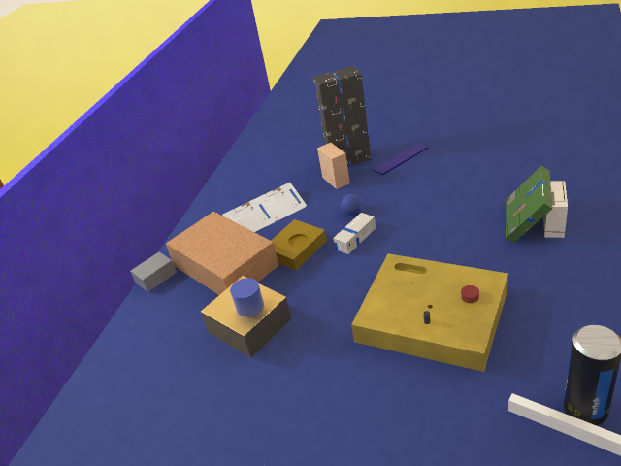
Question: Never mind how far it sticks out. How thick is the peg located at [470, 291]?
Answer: 2.6 cm

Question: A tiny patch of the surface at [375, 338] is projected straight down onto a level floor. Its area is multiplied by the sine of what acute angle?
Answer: 0°

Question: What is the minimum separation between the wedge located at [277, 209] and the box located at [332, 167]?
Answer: 7.4 cm

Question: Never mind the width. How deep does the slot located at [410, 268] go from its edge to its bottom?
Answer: 1.0 cm

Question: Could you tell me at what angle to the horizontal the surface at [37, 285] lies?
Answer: 90°

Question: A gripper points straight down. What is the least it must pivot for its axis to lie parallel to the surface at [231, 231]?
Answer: 90°

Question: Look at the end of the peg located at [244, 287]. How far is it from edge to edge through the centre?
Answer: 4.4 cm

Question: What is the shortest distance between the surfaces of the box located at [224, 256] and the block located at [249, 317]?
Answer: 1.5 cm

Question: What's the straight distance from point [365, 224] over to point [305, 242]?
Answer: 11.3 cm

